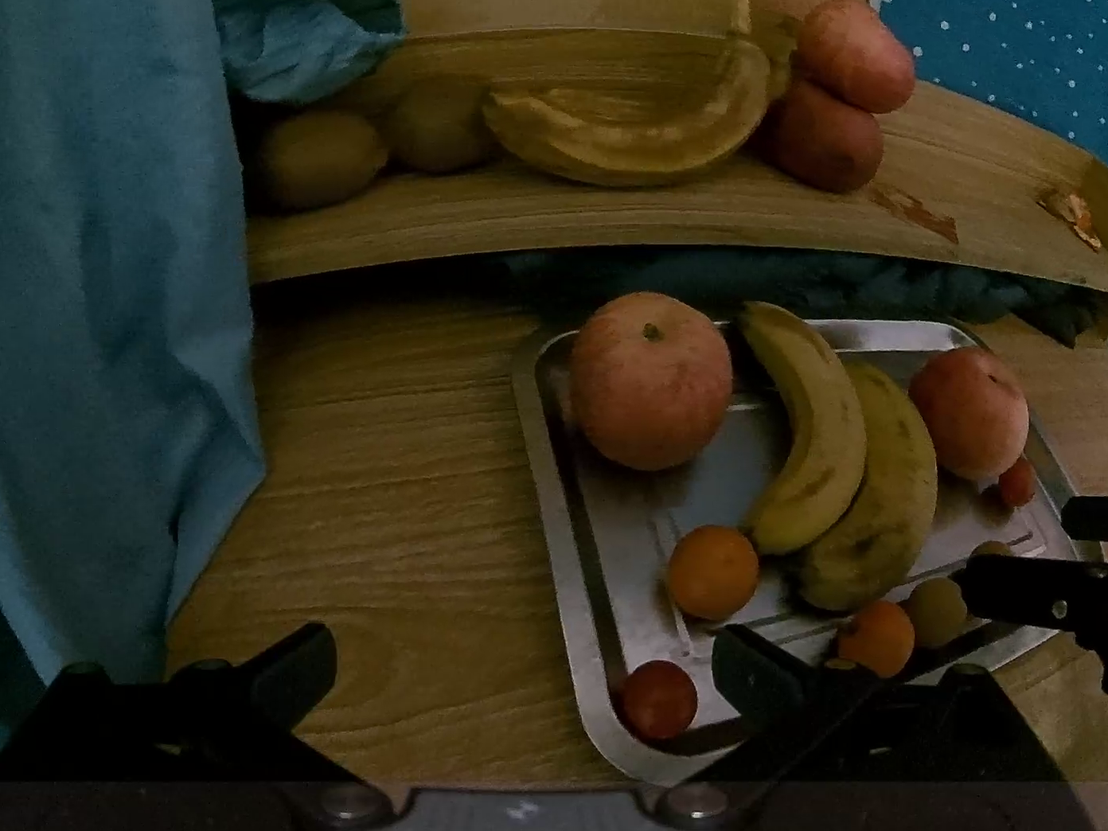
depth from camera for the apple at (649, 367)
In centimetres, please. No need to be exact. 21
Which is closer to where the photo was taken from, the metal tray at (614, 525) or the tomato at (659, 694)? tomato
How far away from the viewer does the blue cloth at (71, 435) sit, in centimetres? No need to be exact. 15
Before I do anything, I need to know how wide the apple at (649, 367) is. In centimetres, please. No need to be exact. 6
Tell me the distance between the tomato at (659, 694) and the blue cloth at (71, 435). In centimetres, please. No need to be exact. 21
